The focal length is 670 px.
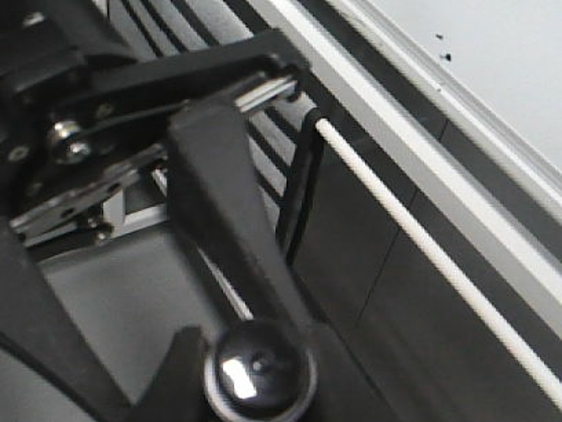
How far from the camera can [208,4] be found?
57.2cm

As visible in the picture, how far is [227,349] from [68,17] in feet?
0.398

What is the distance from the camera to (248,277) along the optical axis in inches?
6.97

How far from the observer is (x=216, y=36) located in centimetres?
57.9

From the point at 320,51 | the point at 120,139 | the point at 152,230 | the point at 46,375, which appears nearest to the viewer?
the point at 46,375

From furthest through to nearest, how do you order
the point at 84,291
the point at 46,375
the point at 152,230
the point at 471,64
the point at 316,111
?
the point at 152,230 → the point at 84,291 → the point at 316,111 → the point at 471,64 → the point at 46,375

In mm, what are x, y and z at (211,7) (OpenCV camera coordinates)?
(-59, -173, 568)

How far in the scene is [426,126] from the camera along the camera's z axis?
39.6cm

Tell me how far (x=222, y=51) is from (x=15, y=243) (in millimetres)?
82

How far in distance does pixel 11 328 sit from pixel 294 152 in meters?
0.394

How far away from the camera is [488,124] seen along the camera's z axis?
35.0 centimetres

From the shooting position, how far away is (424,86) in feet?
1.239

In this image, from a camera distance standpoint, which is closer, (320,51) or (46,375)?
(46,375)

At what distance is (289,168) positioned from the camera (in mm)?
546

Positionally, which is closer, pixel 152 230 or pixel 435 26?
pixel 435 26

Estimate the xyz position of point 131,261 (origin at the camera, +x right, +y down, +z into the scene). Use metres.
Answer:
(-0.283, 0.095, 1.270)

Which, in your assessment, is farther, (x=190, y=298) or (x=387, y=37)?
(x=190, y=298)

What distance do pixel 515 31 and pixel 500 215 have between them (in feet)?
0.335

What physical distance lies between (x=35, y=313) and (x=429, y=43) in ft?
0.915

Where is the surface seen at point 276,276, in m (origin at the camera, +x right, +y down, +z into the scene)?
(-0.001, 0.017, 0.172)

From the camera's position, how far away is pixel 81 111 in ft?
0.566

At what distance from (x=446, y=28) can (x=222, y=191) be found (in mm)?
222

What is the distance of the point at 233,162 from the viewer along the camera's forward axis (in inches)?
7.24
